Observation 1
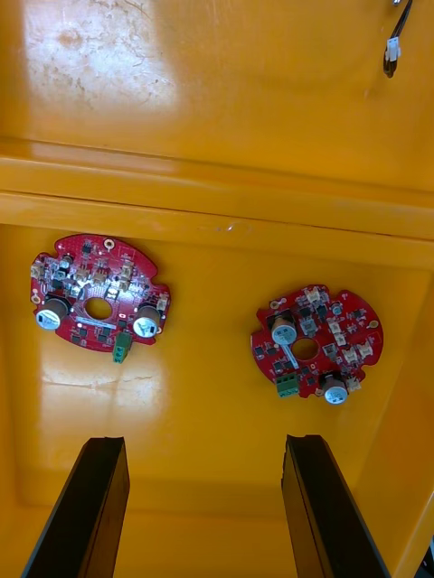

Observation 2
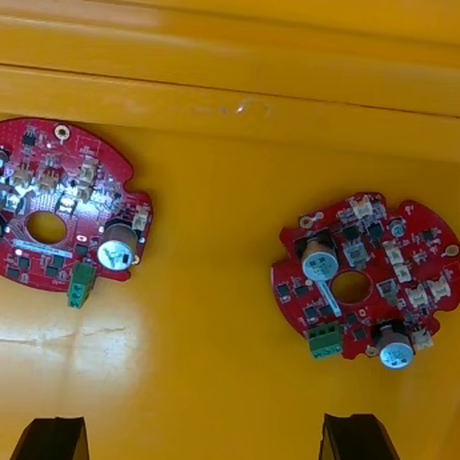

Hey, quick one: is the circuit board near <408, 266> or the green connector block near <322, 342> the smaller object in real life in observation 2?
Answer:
The green connector block
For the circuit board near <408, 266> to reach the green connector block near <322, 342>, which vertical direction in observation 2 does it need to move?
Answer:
Down
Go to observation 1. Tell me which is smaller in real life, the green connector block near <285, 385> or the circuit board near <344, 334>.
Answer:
The green connector block
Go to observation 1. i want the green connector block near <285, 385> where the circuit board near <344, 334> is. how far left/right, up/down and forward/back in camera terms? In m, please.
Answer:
Right: 0.038 m / up: 0.040 m / back: 0.015 m
